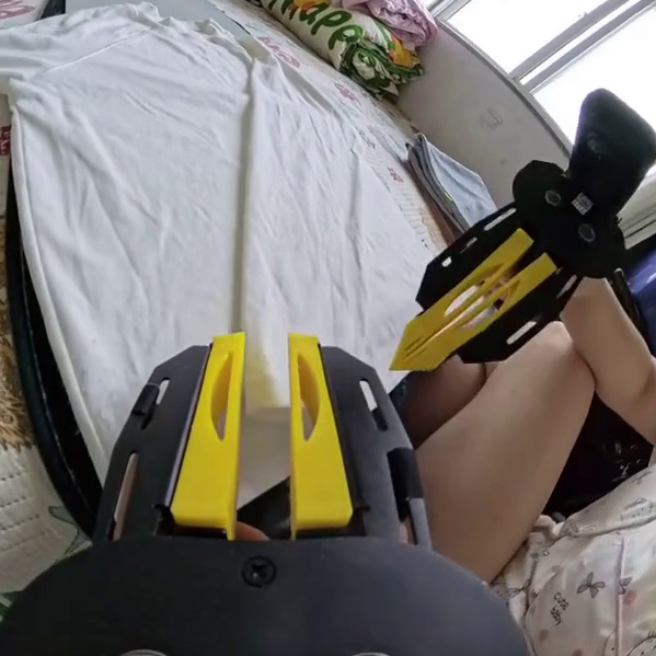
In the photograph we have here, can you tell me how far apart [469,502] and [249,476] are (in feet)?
0.899

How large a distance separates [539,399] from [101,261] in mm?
504

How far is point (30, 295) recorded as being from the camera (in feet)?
0.442

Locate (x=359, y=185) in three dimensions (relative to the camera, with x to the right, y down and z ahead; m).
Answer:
(0.061, -0.243, 0.502)

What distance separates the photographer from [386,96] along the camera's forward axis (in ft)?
4.949

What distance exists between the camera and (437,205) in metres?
0.840

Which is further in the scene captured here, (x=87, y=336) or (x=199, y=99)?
(x=199, y=99)

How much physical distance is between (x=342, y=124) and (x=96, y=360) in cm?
64.6

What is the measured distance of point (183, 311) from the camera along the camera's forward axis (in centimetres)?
20.5

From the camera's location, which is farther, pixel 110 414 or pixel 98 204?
pixel 98 204

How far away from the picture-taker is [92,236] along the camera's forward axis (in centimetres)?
17.3

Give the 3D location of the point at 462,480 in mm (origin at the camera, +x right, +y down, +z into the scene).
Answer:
(175, 186, 345)

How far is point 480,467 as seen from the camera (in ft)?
1.130

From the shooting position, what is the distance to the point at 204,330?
21.2cm

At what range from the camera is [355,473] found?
7.1cm

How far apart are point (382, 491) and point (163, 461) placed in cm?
5.4

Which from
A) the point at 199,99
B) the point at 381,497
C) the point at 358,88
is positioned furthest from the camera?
the point at 358,88

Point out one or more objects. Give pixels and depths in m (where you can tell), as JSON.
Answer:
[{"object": "window", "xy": [602, 30]}, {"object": "white long sleeve shirt", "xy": [175, 154], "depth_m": 0.257}]
